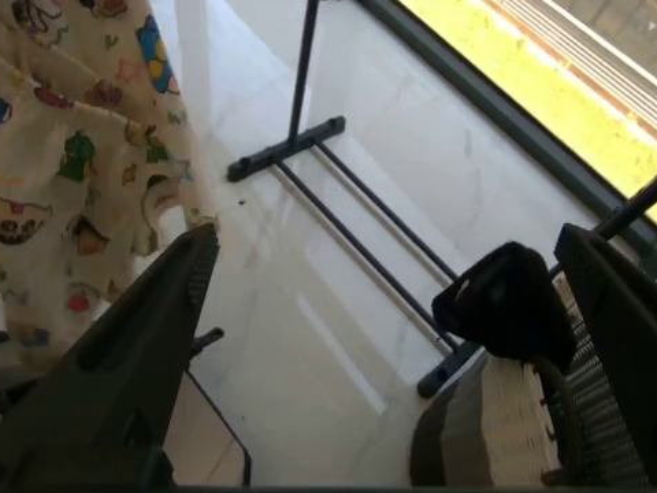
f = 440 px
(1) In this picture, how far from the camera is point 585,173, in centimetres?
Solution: 126.6 cm
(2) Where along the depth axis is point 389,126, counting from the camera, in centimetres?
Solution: 123.7 cm
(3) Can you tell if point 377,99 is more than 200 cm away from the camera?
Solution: Nope
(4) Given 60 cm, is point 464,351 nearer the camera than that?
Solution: Nope
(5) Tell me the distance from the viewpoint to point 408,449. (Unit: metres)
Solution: 0.788 m
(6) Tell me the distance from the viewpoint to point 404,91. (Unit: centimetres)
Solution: 133.7 cm
